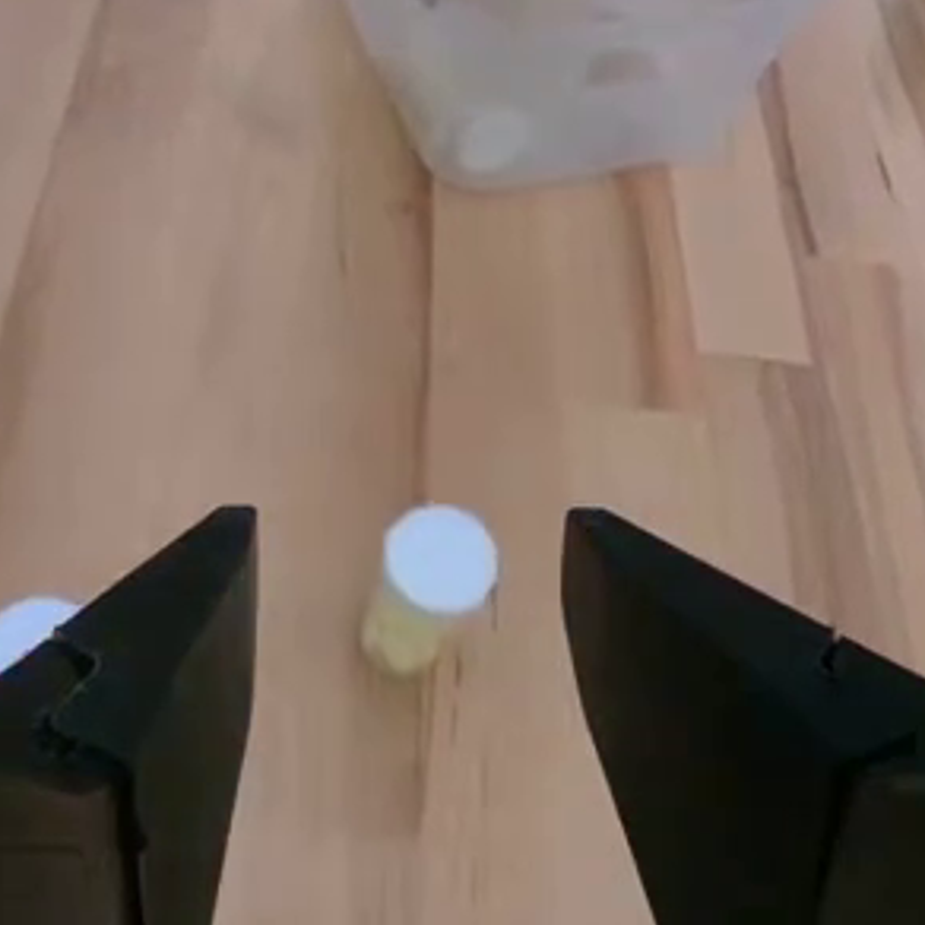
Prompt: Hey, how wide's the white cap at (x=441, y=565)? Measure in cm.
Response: 2.5

